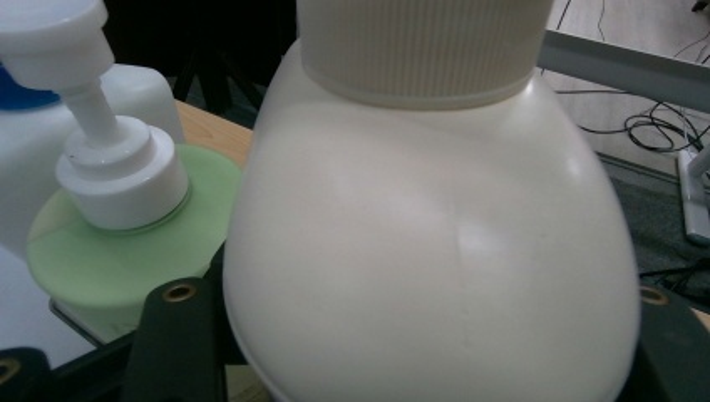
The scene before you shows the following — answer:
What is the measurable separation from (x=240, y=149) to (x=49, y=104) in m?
0.32

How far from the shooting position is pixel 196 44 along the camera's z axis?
138.0cm

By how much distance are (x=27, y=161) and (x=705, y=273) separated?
5.070 feet

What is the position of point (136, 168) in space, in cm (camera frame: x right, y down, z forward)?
(-6.9, -1.0, 11.5)

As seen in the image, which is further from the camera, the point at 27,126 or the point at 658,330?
the point at 27,126

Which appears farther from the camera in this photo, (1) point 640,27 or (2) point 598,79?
(1) point 640,27

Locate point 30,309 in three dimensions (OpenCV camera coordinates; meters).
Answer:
(-0.267, 0.090, 0.299)

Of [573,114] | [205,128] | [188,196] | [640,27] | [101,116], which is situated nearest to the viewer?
[101,116]

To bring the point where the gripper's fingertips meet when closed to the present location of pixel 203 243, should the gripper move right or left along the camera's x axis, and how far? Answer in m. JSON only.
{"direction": "left", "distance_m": 0.062}

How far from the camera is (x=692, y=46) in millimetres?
1771

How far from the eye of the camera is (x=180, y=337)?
2.60 inches

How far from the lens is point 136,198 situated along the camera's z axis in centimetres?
11.6

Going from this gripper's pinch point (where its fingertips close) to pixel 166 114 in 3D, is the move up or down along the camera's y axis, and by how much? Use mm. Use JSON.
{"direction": "up", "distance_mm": 52}

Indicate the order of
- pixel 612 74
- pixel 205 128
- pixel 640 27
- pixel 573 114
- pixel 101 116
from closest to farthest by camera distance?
pixel 101 116 < pixel 205 128 < pixel 612 74 < pixel 573 114 < pixel 640 27

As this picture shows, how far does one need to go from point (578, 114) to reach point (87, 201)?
75.20 inches

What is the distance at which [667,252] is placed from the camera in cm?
115.1

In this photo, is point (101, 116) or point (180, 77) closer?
point (101, 116)

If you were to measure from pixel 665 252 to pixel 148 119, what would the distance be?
147.7 cm

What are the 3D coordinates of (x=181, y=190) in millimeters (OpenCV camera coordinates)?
(-63, -4, 133)

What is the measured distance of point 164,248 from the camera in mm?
124

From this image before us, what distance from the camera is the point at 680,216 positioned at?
4.093 feet

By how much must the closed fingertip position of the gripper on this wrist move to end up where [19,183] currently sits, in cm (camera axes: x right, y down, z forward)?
(-14.1, -1.3, 3.0)

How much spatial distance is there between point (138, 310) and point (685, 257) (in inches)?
59.94

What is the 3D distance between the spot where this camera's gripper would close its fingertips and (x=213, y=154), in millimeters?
87

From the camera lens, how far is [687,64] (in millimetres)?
1232

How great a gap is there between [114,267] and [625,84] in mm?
1702

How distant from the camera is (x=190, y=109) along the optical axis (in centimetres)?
51.4
